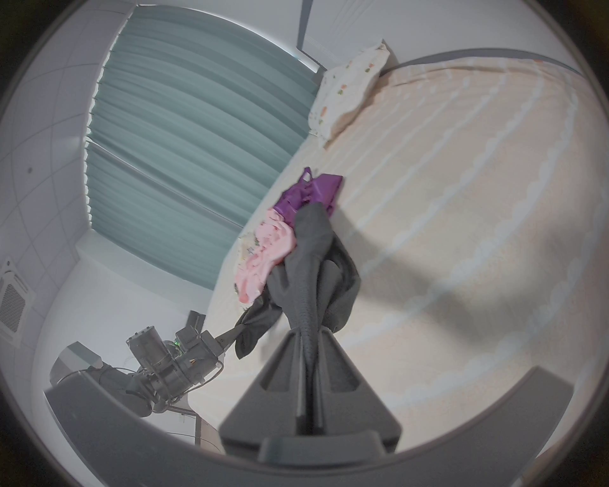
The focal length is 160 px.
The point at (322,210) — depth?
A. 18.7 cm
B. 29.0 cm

B

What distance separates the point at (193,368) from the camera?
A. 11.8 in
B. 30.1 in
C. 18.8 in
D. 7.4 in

D

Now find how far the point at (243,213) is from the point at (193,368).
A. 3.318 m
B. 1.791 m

B

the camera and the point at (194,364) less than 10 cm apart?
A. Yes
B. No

B

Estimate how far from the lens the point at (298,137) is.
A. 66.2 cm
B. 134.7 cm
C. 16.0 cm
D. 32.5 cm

B

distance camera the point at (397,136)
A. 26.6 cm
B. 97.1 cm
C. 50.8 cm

A

